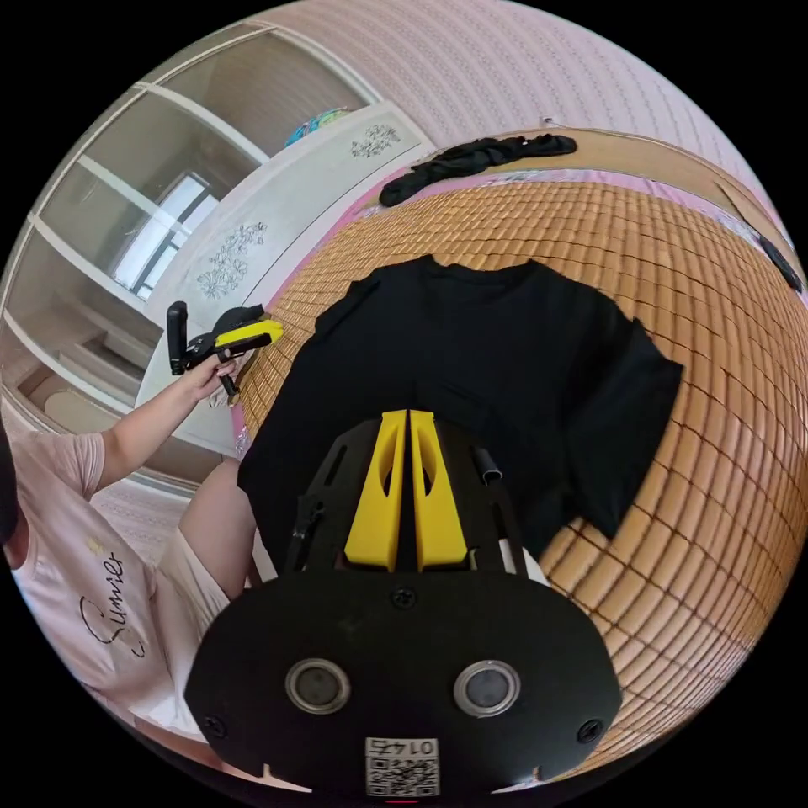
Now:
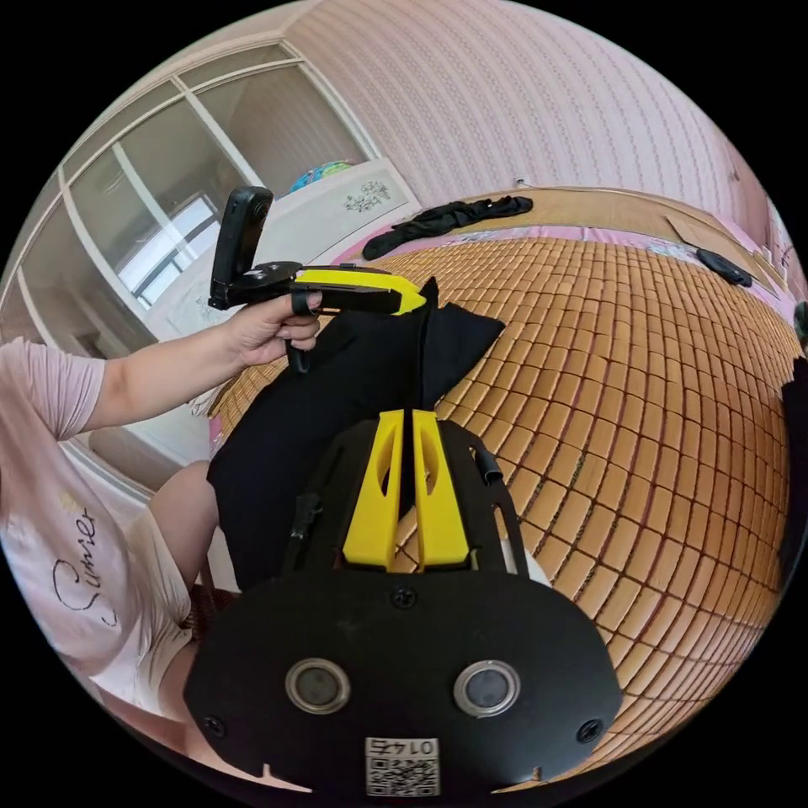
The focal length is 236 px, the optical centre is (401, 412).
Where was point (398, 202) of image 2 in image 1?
[410, 144]
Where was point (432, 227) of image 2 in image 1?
[462, 166]
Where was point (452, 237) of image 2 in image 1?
[491, 176]
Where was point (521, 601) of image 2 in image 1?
on the gripper
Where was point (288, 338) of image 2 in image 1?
moved
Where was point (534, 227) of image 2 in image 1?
[591, 171]
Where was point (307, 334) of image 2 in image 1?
moved
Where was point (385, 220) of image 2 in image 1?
[397, 164]
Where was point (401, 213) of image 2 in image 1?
[414, 155]
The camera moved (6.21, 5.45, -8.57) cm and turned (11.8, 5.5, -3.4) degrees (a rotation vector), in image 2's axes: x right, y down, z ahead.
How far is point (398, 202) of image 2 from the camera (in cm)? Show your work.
Match in image 1: (410, 144)
Lens distortion: too large to triangulate
Estimated depth ≈ 126.4 cm
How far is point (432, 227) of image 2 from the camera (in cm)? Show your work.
Match in image 1: (462, 166)
Lens distortion: too large to triangulate
Estimated depth ≈ 71.6 cm
